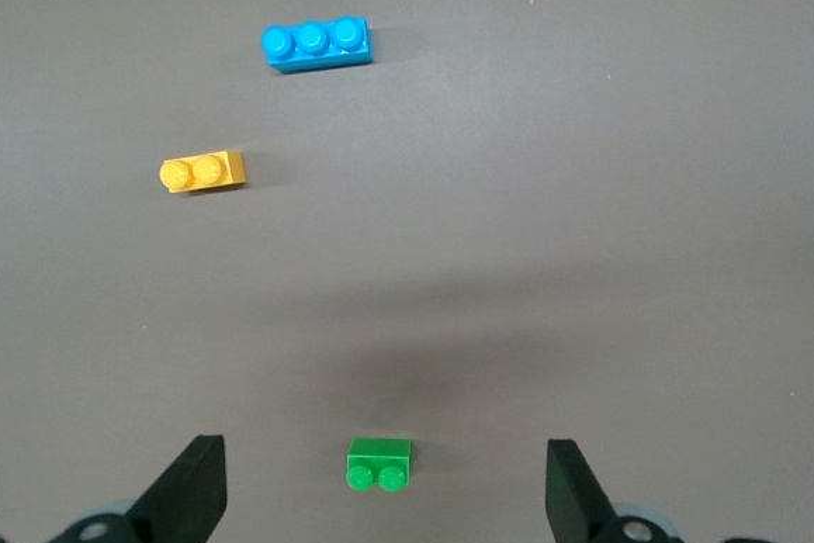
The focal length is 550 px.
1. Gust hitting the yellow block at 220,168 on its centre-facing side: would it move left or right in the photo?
left
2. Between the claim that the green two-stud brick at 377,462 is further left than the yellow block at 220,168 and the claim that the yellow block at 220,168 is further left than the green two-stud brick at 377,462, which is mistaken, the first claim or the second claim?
the first claim
